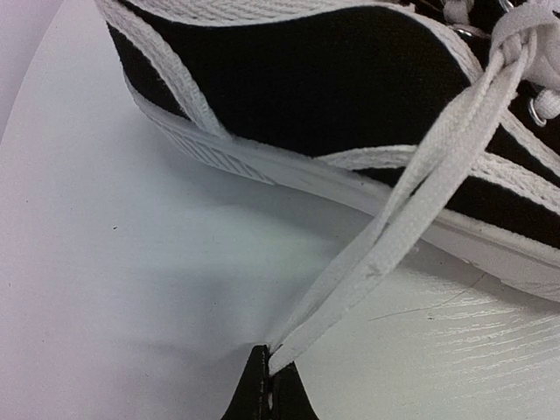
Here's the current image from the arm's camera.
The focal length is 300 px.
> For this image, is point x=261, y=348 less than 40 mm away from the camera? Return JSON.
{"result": false}
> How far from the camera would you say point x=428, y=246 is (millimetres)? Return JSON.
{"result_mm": 91}
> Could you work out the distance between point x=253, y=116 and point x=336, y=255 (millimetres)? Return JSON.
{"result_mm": 58}
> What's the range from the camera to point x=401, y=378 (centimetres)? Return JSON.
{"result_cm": 8.3}
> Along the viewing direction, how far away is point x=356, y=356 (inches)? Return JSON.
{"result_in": 3.5}
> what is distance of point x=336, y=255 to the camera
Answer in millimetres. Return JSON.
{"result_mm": 100}
